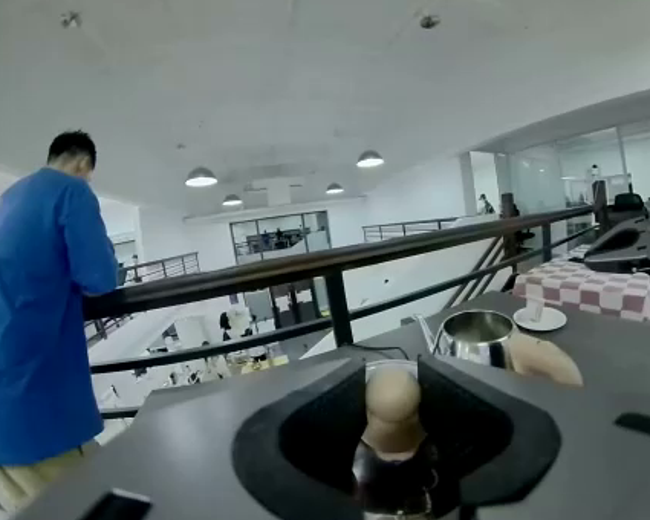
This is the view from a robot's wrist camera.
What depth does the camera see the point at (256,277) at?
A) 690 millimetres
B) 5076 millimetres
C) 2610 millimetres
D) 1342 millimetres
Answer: A)
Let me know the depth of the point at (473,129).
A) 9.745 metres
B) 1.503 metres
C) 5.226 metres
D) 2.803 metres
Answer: D)
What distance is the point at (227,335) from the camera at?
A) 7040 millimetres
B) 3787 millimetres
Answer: A)
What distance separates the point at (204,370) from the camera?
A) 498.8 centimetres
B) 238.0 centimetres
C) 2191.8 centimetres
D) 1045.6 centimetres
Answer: A)
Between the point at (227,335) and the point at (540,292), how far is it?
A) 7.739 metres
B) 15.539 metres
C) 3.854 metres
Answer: A)
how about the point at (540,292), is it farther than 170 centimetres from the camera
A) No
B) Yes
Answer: A)
